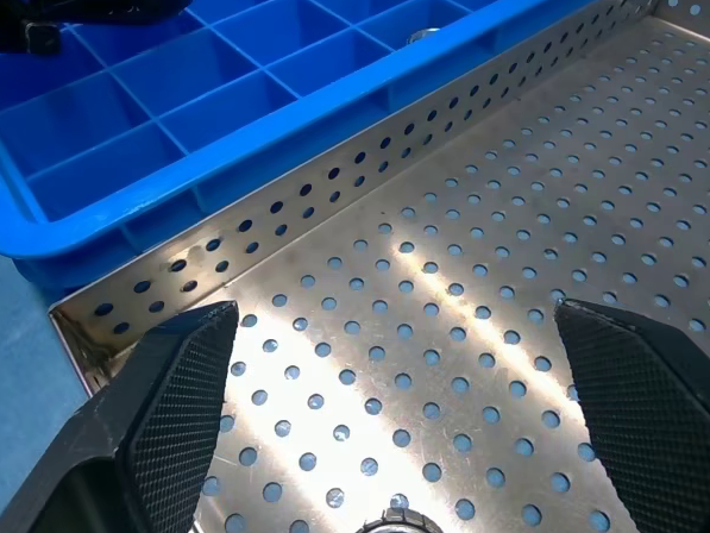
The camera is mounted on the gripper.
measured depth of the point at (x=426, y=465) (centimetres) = 17.6
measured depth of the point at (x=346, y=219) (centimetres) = 23.9
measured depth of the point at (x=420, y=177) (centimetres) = 25.5
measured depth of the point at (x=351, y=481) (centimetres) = 17.3
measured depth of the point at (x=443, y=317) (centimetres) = 21.0
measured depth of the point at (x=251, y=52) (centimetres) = 28.1
